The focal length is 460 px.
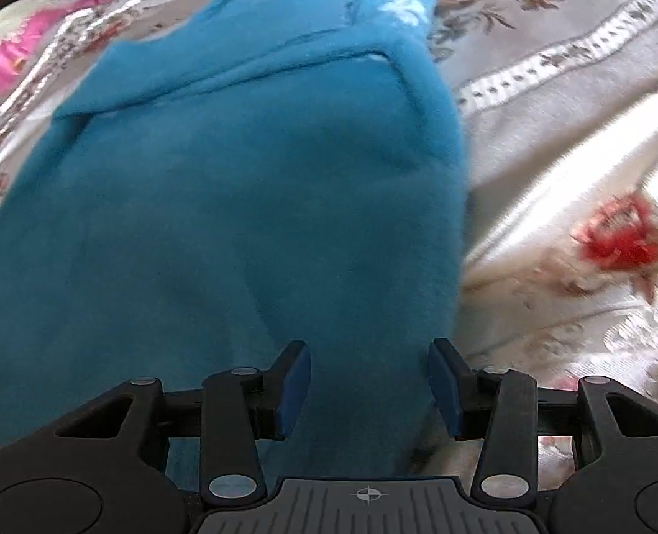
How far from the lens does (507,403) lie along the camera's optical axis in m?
0.079

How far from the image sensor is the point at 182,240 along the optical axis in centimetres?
24.6

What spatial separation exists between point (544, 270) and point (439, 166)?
0.081 metres

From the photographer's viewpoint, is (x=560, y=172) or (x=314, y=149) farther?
(x=314, y=149)

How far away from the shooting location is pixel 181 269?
0.233m

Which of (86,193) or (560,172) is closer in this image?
(560,172)

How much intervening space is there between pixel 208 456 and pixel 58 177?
0.408 metres

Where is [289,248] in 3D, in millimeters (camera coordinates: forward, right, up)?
(229, -20, 9)

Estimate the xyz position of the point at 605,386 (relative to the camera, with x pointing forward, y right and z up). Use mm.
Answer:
(79, 54, -25)

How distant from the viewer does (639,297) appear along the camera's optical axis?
0.462ft

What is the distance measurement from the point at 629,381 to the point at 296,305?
0.443 ft

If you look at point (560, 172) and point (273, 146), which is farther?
point (273, 146)

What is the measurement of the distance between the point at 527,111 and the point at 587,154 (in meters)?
0.068

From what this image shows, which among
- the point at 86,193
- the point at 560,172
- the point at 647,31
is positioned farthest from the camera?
the point at 86,193

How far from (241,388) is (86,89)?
18.97 inches

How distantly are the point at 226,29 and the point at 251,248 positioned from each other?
0.953 feet

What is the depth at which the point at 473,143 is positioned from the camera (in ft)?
0.861

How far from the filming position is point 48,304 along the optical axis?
10.72 inches

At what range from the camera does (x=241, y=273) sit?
0.216m

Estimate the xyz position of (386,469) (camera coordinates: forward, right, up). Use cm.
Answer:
(14.7, 1.8, -6.9)

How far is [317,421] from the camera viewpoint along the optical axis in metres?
0.165

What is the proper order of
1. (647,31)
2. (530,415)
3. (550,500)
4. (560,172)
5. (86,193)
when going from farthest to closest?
(86,193), (647,31), (560,172), (530,415), (550,500)

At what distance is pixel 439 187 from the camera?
0.720ft
